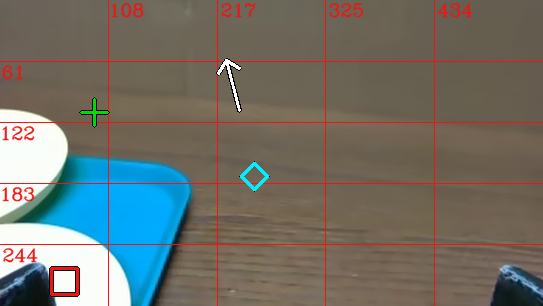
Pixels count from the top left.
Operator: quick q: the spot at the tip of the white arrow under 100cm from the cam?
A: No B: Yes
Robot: B
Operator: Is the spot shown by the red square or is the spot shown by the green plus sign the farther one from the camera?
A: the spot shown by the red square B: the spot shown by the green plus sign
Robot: B
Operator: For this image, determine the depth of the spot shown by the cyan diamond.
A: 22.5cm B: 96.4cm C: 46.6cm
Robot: C
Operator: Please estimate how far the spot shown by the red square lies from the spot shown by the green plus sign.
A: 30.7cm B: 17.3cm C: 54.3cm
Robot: A
